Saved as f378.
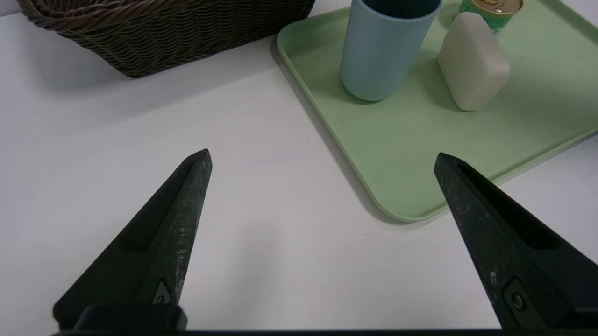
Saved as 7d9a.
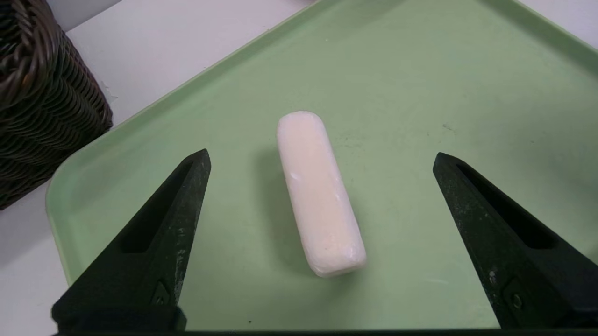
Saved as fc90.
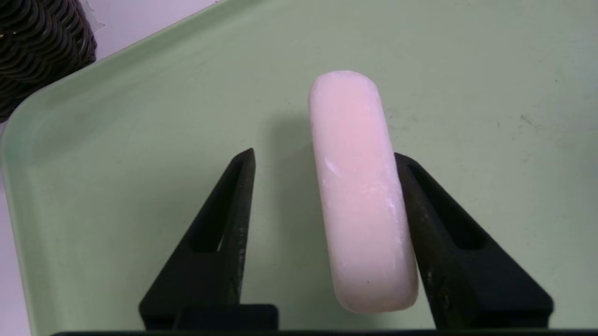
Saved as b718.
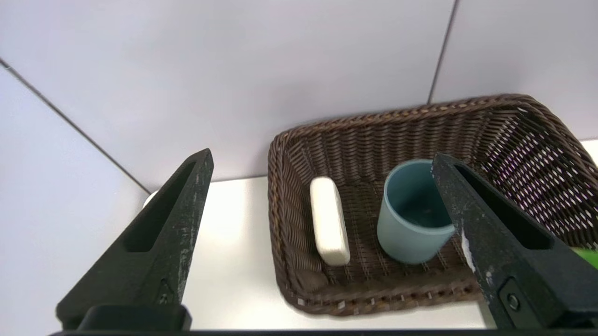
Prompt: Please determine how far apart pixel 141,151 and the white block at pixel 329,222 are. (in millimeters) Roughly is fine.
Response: 256 mm.

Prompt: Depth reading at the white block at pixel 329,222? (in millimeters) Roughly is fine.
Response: 304 mm.

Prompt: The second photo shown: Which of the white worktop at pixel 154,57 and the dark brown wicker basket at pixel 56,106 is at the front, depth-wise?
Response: The dark brown wicker basket.

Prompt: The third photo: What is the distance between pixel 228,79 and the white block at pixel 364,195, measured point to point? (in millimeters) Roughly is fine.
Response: 127 mm.

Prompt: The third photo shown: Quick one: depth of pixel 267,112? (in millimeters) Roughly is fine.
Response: 175 mm.

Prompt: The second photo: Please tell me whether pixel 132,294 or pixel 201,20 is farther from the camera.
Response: Pixel 201,20.

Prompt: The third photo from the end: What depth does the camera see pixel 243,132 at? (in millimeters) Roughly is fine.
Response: 232 mm.

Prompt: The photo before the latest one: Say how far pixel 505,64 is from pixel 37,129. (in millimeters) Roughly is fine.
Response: 283 mm.

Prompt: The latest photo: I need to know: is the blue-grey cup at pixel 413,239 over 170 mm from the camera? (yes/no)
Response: Yes.

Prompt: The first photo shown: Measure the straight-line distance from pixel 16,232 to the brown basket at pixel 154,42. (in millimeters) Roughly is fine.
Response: 202 mm.

